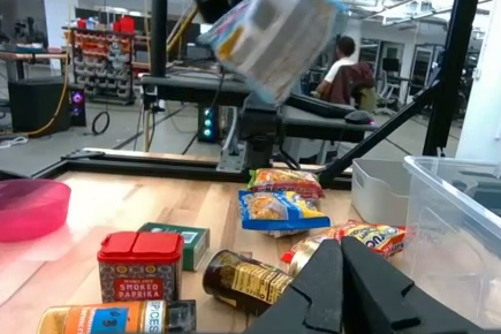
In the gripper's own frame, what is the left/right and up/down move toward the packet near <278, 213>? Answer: Move 4.6 cm to the left and 15.6 cm down.
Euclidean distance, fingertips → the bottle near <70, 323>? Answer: My estimate: 26.2 cm.
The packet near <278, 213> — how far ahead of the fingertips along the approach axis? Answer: 38.0 cm forward.
